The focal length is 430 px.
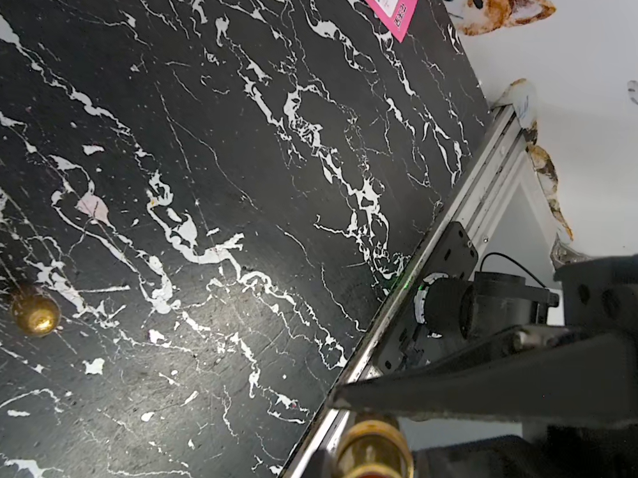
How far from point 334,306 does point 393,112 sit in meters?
0.202

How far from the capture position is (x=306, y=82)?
390 mm

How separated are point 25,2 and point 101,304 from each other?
0.177 meters

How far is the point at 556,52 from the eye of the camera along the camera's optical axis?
0.491 metres

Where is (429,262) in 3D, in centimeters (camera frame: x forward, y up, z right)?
(48.2, -2.5, 12.9)

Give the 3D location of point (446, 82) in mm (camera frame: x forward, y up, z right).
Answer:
(498, 177, 155)

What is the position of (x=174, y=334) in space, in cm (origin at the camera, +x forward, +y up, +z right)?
(33.7, -6.6, -10.3)

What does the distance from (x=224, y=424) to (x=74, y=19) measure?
288 mm

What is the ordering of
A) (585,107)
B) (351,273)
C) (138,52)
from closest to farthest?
(138,52) → (351,273) → (585,107)

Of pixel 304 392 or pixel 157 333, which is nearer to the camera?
pixel 157 333

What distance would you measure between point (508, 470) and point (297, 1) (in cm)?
37.4

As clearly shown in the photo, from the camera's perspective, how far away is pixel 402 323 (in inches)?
18.10

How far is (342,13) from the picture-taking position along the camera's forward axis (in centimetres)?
40.8

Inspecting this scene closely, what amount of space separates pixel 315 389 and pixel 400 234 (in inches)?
6.86

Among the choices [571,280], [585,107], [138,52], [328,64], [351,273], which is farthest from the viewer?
[585,107]

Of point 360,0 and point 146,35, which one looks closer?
point 146,35

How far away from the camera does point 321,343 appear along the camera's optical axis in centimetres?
41.2

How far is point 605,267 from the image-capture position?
0.123m

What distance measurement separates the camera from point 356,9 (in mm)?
417

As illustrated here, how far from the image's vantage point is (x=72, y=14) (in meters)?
0.293

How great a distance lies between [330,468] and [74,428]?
0.887 feet

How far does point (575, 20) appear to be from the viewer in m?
0.453

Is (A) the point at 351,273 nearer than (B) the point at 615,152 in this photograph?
Yes
